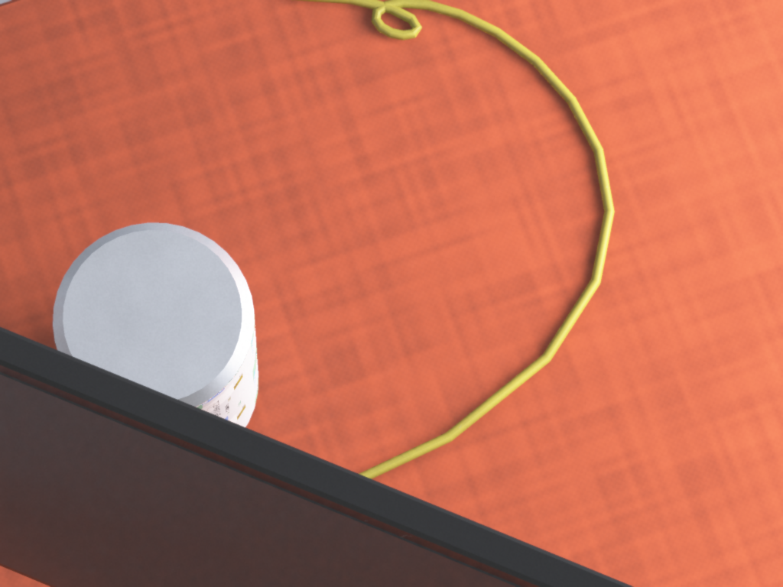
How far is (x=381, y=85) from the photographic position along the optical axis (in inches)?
45.96

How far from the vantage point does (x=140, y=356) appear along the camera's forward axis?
102.0 cm

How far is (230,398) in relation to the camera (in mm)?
1048

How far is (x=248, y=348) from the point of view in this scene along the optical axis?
3.368 ft

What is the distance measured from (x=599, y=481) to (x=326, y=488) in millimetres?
524

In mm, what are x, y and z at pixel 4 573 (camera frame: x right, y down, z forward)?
(-154, 111, 1109)

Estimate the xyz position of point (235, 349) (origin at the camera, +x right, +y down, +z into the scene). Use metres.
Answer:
(-0.057, 0.021, 1.022)

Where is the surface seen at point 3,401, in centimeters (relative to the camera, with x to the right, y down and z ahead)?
(-9.1, 2.5, 65.6)

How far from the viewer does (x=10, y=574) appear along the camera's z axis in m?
1.109

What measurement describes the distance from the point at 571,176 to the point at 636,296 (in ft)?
0.188

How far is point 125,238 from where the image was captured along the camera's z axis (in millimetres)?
1032

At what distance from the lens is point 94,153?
3.792 ft

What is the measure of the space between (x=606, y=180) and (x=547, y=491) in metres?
0.133

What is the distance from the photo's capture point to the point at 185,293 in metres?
1.027

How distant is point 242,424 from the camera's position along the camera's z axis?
1109mm

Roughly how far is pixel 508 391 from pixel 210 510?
45.8 cm

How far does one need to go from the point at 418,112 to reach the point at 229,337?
183 mm

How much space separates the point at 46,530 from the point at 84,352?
0.638ft

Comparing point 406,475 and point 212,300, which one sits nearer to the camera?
point 212,300

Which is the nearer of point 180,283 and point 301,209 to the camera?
point 180,283
